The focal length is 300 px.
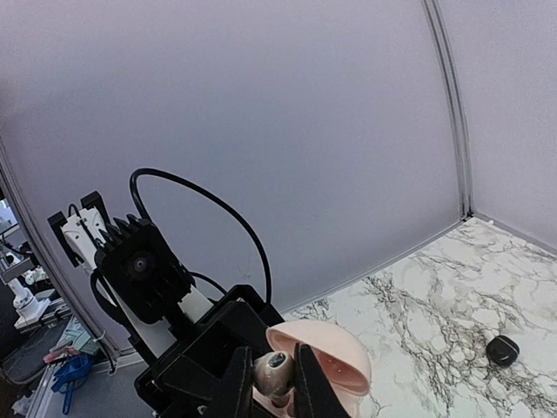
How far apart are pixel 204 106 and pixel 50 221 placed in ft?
1.113

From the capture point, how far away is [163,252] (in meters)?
0.143

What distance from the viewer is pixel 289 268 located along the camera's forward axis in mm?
666

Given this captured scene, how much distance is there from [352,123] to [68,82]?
0.591 m

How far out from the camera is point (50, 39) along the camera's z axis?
419 millimetres

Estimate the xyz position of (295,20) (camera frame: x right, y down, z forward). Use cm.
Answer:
(4.9, -37.5, 52.5)

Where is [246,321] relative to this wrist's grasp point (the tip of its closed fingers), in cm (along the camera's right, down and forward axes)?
(-1.4, 1.0, 6.1)

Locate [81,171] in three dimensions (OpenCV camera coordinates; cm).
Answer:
(-37.5, -6.9, 51.0)

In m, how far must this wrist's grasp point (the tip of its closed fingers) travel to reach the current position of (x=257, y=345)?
0.050

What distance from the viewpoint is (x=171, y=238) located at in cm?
58.5

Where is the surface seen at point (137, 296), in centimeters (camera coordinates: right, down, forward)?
(-6.7, 4.5, 13.6)

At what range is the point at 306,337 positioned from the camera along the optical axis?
101 millimetres

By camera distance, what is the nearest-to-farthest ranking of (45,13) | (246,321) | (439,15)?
1. (246,321)
2. (45,13)
3. (439,15)

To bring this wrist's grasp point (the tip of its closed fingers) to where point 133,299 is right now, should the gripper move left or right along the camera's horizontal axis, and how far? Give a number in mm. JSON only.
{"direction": "left", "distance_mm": 70}

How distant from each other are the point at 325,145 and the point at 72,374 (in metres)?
0.813

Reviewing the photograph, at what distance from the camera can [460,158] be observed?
0.695 meters

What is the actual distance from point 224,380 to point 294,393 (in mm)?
31

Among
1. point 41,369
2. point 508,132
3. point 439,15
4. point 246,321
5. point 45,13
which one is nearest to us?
point 246,321

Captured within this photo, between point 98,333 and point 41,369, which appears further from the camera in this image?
point 41,369

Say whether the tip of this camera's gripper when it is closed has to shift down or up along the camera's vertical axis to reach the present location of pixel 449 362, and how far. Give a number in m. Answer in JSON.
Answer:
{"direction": "down", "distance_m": 0.190}

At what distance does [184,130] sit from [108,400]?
23.41 inches

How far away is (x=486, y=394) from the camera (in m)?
0.287

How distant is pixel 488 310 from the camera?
1.365ft

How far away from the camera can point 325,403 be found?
2.36 inches

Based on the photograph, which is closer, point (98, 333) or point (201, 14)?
point (201, 14)

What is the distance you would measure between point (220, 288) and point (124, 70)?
1.617 feet
